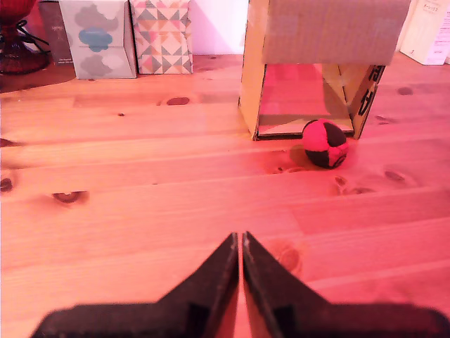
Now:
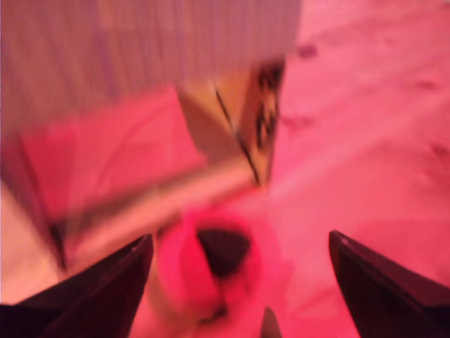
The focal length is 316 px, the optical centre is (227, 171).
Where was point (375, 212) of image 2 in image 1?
[414, 160]
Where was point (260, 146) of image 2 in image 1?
[360, 113]
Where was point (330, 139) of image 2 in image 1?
[402, 130]
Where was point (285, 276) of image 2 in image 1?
[357, 164]
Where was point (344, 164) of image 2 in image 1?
[406, 141]
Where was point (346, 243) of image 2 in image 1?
on the gripper
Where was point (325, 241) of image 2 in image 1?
[382, 161]
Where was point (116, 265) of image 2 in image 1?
on the gripper
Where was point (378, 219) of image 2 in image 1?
[415, 163]
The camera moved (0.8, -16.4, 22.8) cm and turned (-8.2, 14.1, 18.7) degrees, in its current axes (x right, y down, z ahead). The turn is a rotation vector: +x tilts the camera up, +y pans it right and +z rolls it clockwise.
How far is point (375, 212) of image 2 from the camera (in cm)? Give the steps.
In image 1: (414, 160)
Lens distortion: small
Without the rotation = (414, 160) rotated by (8.2, -14.1, -18.7) degrees = (306, 75)
Parallax in y = 75 - 212 = -137 px
Pixels from centre = 75 - 171 = -96 px
Depth = (focal length · move down - pixels from centre · move ahead) / parallax = (316 · (-16.4) - (-96) · 22.8) / (-137) = (-5182.4 - (-2188.8)) / (-137) = -2993.6 / (-137) = 21.9 cm
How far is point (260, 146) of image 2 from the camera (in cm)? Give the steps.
In image 1: (360, 113)
Lens distortion: small
Without the rotation = (360, 113) rotated by (8.2, -14.1, -18.7) degrees = (249, 43)
Parallax in y = 43 - 146 = -103 px
Pixels from centre = 43 - 171 = -128 px
Depth = (focal length · move down - pixels from centre · move ahead) / parallax = (316 · (-16.4) - (-128) · 22.8) / (-103) = (-5182.4 - (-2918.4)) / (-103) = -2264 / (-103) = 22.0 cm
